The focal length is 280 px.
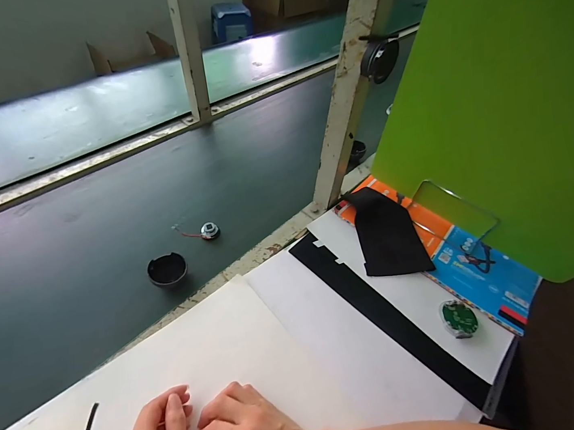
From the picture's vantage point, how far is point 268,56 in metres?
1.315

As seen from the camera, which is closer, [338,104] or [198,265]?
[338,104]

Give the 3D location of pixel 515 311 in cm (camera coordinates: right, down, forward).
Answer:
(38.0, 16.0, 46.2)

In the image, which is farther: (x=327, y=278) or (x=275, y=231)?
(x=275, y=231)

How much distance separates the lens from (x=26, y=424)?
1.110 feet

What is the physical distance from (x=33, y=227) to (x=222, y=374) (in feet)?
1.479

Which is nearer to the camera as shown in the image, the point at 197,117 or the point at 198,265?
the point at 198,265

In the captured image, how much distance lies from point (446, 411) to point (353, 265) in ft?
0.778

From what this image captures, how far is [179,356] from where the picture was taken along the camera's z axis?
400 millimetres

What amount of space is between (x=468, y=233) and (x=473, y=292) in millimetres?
134

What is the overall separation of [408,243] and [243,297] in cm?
33.0

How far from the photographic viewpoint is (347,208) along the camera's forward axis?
585mm

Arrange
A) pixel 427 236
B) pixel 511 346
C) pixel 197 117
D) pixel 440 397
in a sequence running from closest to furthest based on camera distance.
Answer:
pixel 440 397
pixel 511 346
pixel 427 236
pixel 197 117

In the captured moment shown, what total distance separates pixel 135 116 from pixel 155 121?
0.187 ft

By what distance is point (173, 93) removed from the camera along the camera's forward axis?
33.83 inches

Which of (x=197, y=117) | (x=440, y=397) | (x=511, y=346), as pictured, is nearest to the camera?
(x=440, y=397)

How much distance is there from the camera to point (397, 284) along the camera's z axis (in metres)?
0.483

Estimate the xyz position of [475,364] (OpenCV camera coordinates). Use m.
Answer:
(0.277, 0.221, 0.410)

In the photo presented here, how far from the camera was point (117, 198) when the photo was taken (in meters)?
0.614

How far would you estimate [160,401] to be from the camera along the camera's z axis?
1.052 feet

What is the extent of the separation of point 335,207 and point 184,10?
53.9 cm

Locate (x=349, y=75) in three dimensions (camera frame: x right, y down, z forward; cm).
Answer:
(9.0, -20.0, 39.9)

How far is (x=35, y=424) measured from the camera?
0.337 metres
